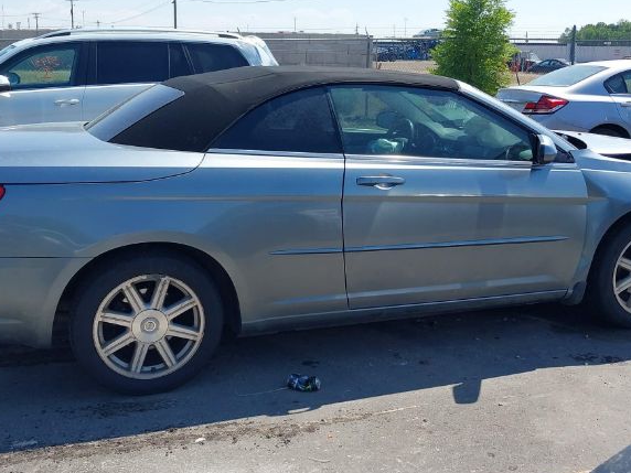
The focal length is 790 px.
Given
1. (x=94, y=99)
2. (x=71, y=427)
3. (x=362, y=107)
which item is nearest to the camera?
(x=71, y=427)

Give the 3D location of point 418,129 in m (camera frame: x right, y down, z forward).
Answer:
(0.60, -0.62, 4.63)

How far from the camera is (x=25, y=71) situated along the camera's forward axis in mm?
8092

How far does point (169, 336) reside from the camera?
4.12 meters

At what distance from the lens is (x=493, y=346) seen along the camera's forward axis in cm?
489

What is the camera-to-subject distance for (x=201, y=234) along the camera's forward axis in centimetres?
400

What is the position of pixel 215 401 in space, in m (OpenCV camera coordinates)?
(-0.51, 0.85, 4.10)

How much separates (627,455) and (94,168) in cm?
277

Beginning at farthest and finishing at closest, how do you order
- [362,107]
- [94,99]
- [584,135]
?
1. [94,99]
2. [584,135]
3. [362,107]

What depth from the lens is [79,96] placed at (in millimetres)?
8120

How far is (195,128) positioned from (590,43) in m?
19.1

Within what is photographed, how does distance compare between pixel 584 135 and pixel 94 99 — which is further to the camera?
pixel 94 99

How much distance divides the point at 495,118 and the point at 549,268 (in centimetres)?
96

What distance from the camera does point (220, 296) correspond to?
420cm

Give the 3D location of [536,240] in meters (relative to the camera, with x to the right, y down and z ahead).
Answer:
(1.31, 0.02, 4.74)

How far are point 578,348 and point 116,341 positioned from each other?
2741 millimetres

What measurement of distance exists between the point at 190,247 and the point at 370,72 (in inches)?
61.1

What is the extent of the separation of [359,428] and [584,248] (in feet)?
6.43

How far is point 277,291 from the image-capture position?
4242 millimetres

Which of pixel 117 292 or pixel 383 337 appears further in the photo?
pixel 383 337

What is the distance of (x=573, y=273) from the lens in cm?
490

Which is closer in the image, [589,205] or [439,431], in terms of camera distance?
[439,431]

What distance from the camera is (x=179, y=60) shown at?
8355 millimetres
